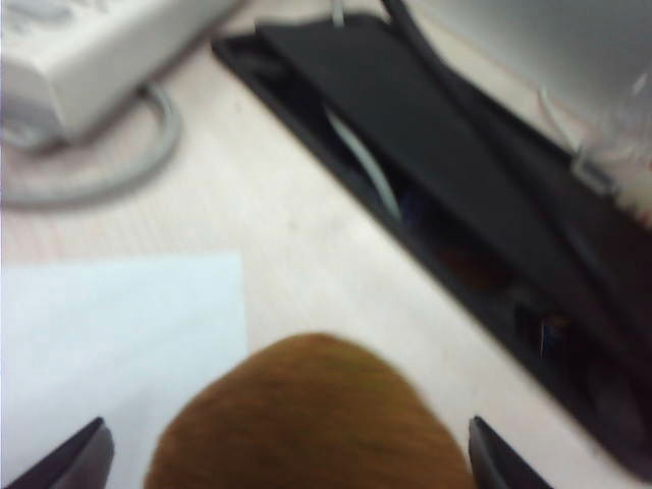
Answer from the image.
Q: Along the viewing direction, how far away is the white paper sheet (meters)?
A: roughly 0.136 m
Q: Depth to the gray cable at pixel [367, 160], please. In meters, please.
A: roughly 0.199 m
